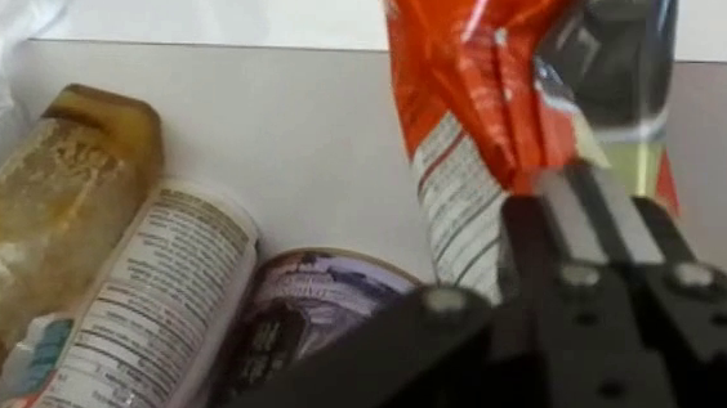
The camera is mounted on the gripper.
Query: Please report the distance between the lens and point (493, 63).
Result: 0.184 meters.
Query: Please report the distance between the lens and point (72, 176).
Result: 0.327 meters.
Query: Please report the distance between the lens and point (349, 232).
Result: 0.369 meters.
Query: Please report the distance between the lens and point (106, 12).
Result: 0.344 meters.
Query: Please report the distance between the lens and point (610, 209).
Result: 0.152 meters.
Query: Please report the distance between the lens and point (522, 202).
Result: 0.163 meters.
